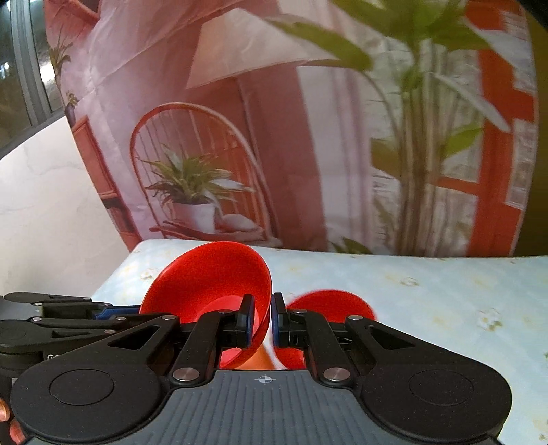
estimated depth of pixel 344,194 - 42.9 cm.
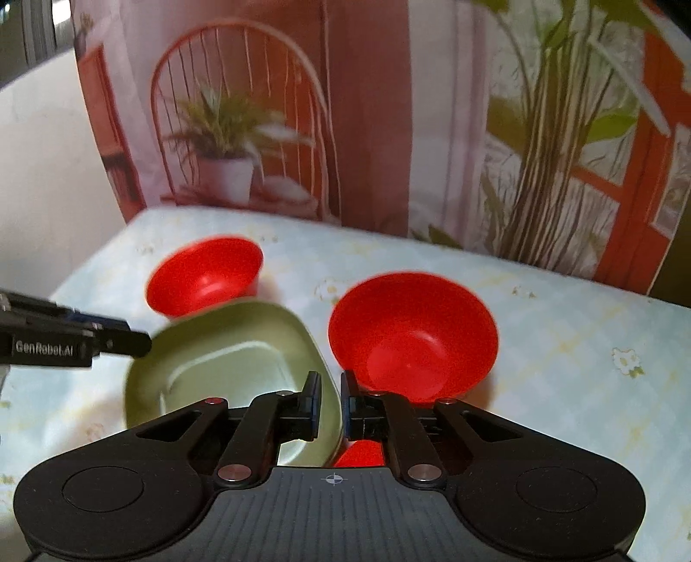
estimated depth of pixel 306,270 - 35.0 cm.
